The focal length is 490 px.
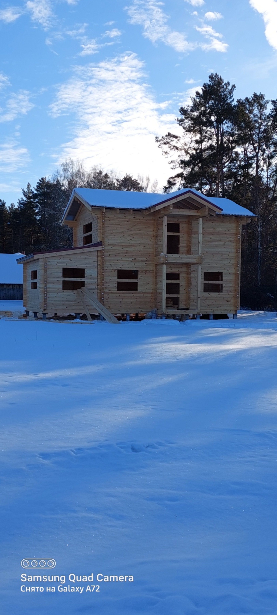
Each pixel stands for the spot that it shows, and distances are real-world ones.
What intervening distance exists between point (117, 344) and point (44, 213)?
48161mm

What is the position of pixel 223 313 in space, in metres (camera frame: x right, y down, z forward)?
(4.83, 0.35, 27.53)

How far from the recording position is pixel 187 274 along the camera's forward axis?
26.5 m

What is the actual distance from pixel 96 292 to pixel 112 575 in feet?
71.1

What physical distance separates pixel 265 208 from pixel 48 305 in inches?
984

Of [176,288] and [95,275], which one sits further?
[176,288]

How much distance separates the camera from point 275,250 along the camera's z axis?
4138 cm

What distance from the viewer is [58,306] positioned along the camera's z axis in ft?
78.0

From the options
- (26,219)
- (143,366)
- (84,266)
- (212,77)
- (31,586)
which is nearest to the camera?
(31,586)

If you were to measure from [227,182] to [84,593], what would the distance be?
44.5m

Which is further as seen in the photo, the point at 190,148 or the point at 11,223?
the point at 11,223

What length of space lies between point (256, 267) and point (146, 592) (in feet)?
124

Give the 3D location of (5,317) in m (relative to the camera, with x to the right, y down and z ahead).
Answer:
(-6.55, 0.49, 24.00)

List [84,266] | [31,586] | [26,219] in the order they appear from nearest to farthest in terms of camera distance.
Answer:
1. [31,586]
2. [84,266]
3. [26,219]

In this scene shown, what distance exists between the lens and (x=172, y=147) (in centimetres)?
4597

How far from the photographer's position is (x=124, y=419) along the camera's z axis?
5957mm

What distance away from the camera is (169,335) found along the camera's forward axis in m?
16.5

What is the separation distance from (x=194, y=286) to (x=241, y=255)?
55.5 feet

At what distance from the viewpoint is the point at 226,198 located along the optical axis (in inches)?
1276

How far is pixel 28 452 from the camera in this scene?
15.6 ft

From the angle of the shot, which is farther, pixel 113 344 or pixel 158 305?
pixel 158 305

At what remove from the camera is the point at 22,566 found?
9.74 feet

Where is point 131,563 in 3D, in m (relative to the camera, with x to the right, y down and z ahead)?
(-0.05, 1.58, 3.01)
